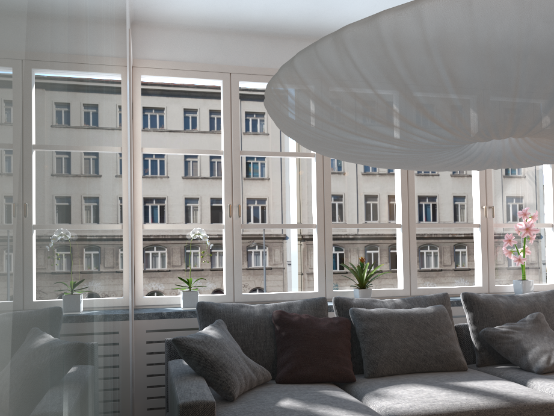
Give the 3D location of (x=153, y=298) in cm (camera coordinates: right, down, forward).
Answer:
(-85, 62, 361)

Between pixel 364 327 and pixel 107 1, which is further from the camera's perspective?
pixel 364 327

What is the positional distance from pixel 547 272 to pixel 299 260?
28624 mm

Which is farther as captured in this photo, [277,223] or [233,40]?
[277,223]

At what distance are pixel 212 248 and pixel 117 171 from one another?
5772 cm

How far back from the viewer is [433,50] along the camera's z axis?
1.12m

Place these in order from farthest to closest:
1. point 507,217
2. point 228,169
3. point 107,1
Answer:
1. point 507,217
2. point 228,169
3. point 107,1

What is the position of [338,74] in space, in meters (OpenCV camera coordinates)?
(0.14, -0.31, 1.27)

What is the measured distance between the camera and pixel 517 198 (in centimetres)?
4937

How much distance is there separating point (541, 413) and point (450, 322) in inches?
32.9

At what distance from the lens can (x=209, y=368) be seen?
2579 mm

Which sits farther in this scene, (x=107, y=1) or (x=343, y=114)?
(x=343, y=114)

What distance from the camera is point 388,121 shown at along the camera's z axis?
138 centimetres

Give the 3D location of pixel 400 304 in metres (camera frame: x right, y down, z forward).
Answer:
(0.80, 0.62, 3.43)

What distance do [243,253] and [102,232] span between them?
189 ft

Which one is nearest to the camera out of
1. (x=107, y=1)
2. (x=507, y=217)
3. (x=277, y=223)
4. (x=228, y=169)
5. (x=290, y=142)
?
(x=107, y=1)

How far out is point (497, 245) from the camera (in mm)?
49288

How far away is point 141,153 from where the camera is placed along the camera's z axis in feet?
12.1

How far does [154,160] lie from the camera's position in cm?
6024

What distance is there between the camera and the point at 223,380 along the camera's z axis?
8.39 ft

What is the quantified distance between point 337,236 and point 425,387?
51730mm

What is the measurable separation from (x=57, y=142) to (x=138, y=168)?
10.7ft

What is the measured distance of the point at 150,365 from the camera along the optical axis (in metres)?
3.36
